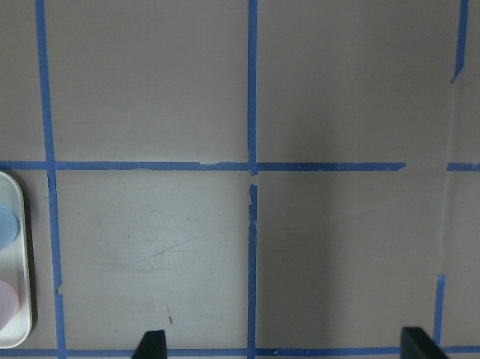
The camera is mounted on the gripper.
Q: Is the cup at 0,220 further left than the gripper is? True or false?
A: true
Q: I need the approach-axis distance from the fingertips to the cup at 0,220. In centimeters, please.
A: 27.2 cm
